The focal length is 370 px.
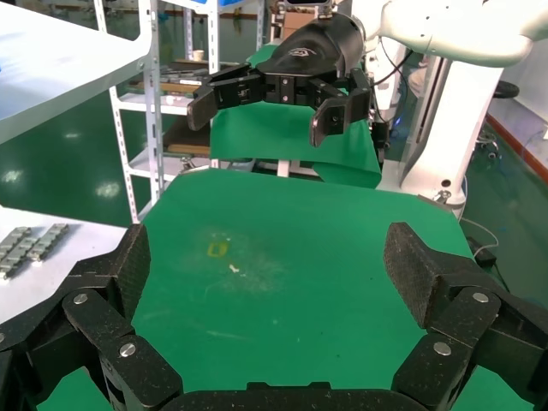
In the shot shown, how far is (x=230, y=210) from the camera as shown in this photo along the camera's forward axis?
738mm

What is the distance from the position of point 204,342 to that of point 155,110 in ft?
1.56

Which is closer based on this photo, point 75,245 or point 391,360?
point 391,360

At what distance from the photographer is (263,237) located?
677 millimetres

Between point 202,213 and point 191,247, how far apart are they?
10.4cm

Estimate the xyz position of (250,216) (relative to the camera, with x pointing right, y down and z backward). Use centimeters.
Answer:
(-4.8, 2.1, -73.1)

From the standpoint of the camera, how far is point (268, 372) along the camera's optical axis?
452 millimetres

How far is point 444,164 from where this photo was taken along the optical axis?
2.08 metres

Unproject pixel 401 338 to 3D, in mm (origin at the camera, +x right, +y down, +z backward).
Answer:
(172, 183, -524)

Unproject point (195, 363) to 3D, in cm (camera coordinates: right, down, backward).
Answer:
(-9.7, 19.4, -44.7)

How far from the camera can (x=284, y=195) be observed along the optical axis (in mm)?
802

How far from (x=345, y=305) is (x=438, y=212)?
1.183ft

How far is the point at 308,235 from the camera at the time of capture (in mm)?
698

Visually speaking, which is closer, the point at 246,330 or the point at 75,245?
the point at 246,330

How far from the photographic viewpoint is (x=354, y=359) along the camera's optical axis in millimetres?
485

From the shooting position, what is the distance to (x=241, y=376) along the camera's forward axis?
44.2 cm

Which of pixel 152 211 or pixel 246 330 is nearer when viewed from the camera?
pixel 246 330

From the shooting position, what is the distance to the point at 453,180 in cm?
210.8

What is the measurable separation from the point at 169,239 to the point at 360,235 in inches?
13.90

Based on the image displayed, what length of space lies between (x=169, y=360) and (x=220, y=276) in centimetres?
16.3

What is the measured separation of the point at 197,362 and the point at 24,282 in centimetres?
45.2
